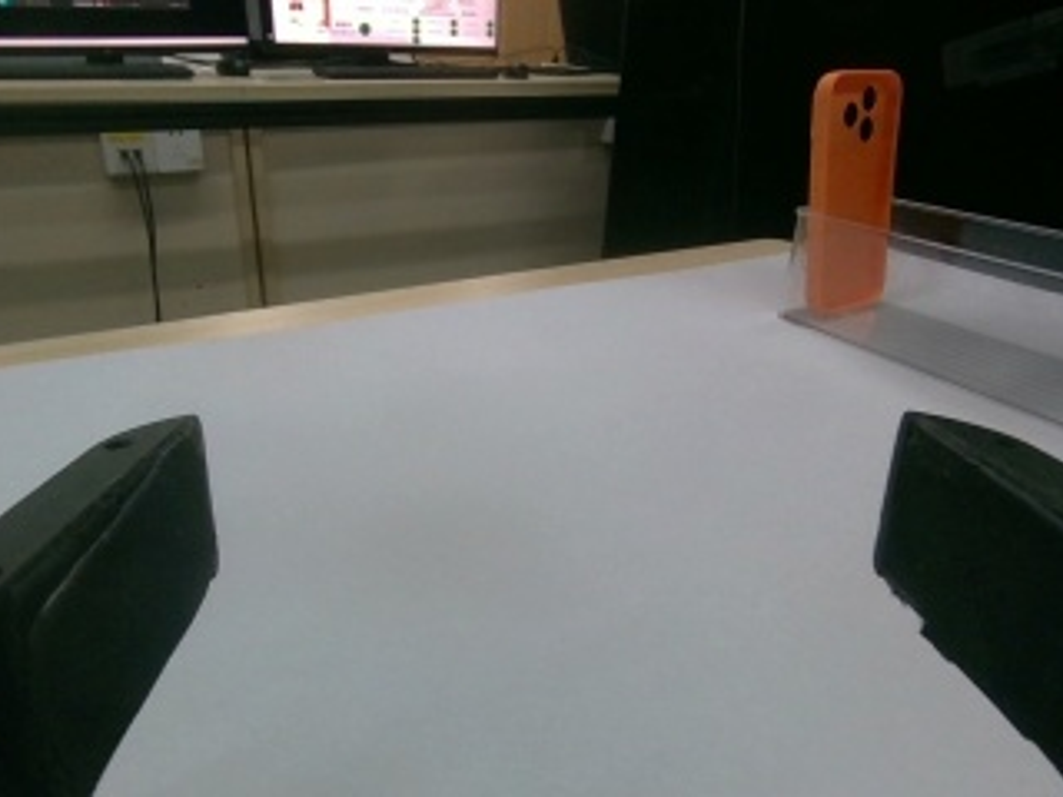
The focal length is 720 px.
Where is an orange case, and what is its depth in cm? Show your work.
Location: (855, 124)
Edge pixels: (838, 311), (860, 70)
Size in pixels = sqrt((860 - 838)**2 + (311 - 70)**2) = 242 px
Actual size ~ 14.9 cm
Depth = focal length * actual size / size in pixels = 720 * 14.9 / 242 = 44.3 cm
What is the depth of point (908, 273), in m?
0.405
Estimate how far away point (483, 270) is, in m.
1.820
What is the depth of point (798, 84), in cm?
125.8
